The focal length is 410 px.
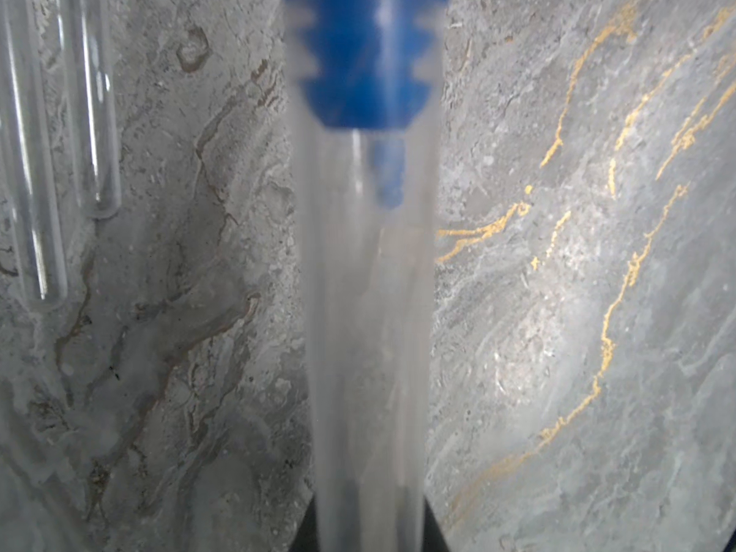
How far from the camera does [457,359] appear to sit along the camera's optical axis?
15.3cm

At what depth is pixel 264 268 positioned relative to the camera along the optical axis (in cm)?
15.4

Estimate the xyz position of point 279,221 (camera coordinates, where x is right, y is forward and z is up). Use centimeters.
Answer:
(-3.2, 15.1, 1.9)

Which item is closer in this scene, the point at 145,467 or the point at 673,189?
the point at 673,189

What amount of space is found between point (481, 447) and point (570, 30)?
5.56 inches

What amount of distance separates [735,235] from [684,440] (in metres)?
0.07

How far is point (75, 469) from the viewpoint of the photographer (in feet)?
0.56

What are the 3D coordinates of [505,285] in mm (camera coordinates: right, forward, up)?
(50, 147, -3)

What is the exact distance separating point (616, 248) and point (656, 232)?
14 millimetres

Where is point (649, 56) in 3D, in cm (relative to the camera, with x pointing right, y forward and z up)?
(9.3, 13.3, 6.8)

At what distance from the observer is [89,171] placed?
154 mm

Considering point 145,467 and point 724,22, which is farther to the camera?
point 145,467

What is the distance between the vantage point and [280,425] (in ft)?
0.53

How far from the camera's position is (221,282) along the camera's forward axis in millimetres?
156

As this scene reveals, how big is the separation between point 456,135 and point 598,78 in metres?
0.05

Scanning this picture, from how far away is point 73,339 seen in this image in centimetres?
16.4

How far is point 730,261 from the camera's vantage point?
0.460 feet

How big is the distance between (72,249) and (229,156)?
0.07m

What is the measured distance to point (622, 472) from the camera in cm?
15.4

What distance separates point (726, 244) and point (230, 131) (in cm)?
17.7

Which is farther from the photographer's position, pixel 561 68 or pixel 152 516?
pixel 152 516
